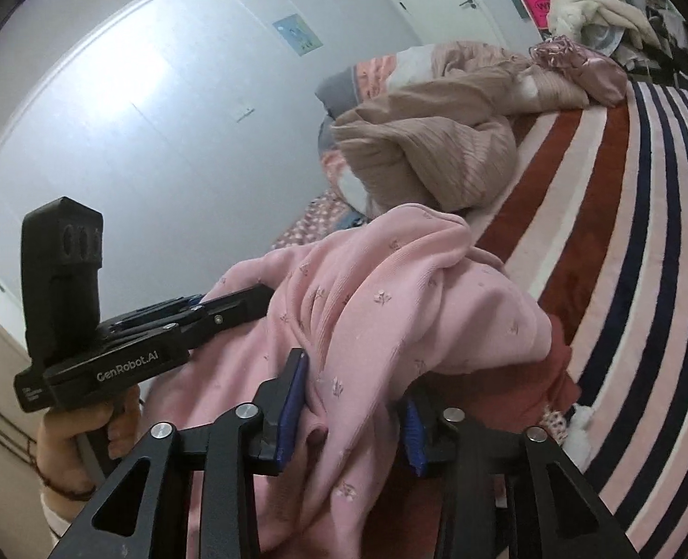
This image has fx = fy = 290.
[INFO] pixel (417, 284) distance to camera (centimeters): 10.4
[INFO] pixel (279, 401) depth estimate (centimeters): 8.3
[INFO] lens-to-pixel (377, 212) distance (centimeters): 64.1
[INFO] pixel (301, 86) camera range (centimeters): 189.5
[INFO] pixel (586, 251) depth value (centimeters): 31.8
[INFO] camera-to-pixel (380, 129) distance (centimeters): 39.6
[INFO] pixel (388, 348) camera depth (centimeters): 9.1
